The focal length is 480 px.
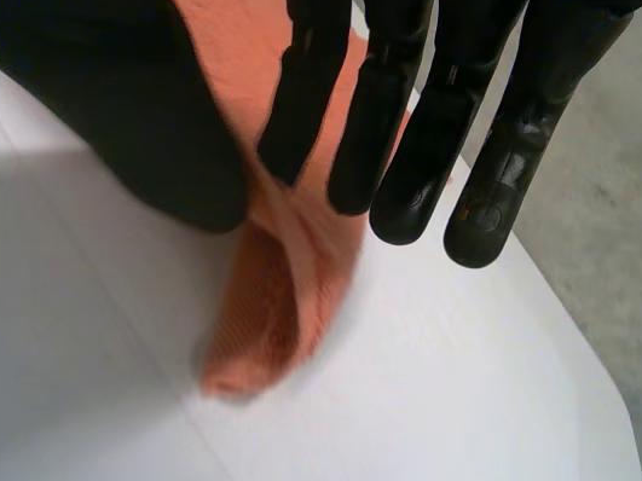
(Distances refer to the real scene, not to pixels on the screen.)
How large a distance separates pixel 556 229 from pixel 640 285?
0.114 meters

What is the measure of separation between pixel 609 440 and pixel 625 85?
1.210ft

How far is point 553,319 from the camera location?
0.507 metres

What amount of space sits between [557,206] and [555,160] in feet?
0.181

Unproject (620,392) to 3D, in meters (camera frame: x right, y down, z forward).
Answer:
(0.377, 0.191, 0.585)

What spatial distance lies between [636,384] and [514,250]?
24.1 cm

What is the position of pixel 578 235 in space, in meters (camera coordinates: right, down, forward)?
(0.310, -0.006, 0.567)

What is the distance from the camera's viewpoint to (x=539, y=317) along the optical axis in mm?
466

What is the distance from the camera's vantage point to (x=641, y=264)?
545 millimetres

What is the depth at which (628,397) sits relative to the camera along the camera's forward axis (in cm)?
58.2

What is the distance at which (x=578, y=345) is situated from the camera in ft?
1.753

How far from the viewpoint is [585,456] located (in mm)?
349

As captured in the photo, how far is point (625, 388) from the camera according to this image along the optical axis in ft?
1.907

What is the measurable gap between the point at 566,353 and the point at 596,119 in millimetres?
266

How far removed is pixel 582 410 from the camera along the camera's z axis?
0.405 metres

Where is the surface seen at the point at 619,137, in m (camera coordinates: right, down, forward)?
(0.333, -0.115, 0.526)

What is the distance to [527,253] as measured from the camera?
1.955ft
